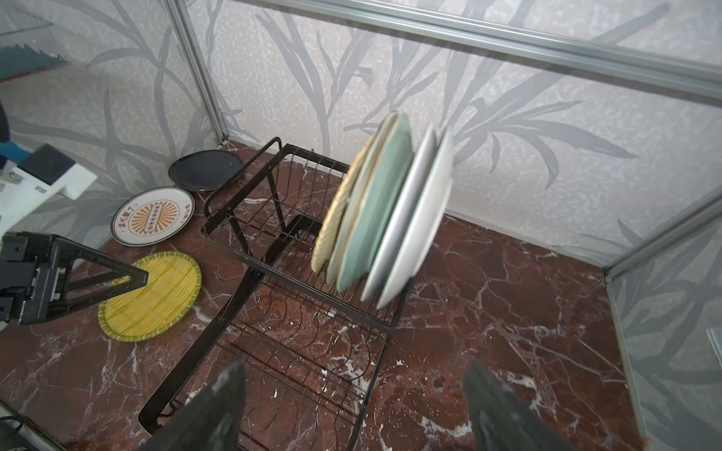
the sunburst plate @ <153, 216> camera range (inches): 25
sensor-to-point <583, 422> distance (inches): 17
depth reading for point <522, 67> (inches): 18
